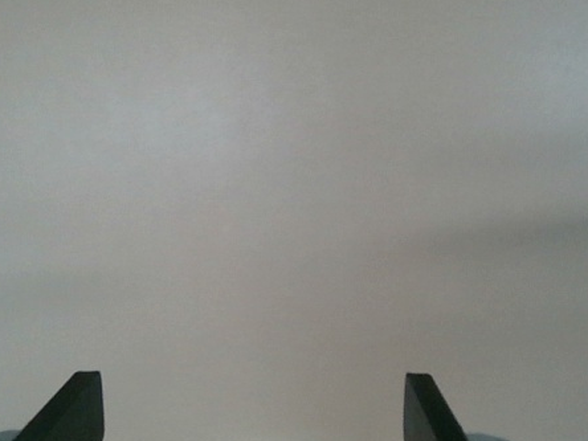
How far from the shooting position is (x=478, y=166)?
21.93 inches

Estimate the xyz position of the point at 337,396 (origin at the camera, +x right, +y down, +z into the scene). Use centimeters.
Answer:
(5.2, 21.1, 62.1)

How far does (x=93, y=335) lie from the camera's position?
646 mm

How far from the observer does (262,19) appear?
21.93 inches

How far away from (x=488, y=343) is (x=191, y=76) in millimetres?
454

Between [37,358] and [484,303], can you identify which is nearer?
[484,303]

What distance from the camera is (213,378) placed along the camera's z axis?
0.636m

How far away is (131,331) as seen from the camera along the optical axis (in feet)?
2.096

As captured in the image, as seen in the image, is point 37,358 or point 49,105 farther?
point 37,358

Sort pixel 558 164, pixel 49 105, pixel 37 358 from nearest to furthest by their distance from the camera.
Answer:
pixel 558 164 < pixel 49 105 < pixel 37 358

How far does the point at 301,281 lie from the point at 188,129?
0.719 feet

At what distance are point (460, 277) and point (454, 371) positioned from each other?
0.369ft

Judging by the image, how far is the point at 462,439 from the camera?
0.118 metres

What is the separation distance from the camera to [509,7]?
52.7cm

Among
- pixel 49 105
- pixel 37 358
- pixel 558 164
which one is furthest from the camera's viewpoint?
pixel 37 358

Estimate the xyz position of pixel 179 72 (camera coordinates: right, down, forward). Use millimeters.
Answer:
(-130, -169, 578)

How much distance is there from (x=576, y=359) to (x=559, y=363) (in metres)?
0.019

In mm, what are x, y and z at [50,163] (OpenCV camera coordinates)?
(-295, -69, 614)

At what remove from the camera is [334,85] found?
0.560m

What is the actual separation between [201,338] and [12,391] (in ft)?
0.907

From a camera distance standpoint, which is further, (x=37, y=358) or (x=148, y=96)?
(x=37, y=358)

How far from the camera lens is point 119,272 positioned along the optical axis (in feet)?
2.058

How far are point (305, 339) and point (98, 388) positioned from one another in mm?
477
